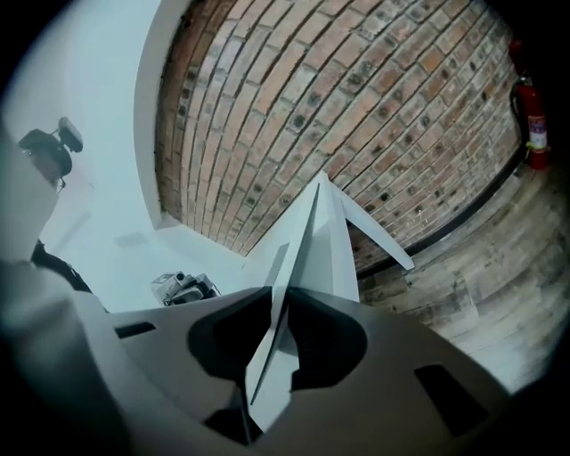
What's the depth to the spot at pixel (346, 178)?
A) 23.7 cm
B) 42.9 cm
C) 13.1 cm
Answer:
B) 42.9 cm
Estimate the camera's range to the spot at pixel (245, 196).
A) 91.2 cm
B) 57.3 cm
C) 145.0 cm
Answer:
B) 57.3 cm
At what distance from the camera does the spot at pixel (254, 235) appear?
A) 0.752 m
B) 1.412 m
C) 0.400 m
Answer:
A) 0.752 m
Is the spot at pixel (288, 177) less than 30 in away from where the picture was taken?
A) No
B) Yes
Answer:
B) Yes
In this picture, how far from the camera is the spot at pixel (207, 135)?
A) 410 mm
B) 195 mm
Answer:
A) 410 mm
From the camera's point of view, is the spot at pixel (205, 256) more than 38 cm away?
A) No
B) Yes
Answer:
B) Yes
